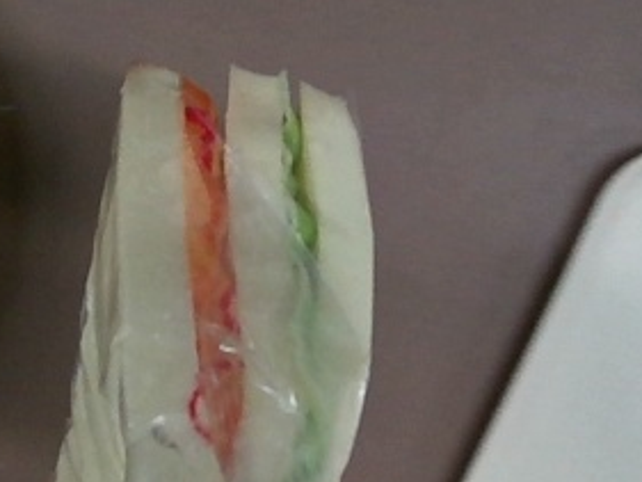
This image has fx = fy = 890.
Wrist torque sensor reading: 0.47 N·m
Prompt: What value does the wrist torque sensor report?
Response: 0.47 N·m

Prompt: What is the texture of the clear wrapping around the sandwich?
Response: Wrinkled and shiny

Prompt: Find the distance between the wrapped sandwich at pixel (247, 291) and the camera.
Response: 6.1 inches

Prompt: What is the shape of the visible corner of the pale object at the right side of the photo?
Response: The visible corner is rounded.

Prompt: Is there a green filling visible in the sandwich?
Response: Yes, a green filling is visible between two of the bread slices.

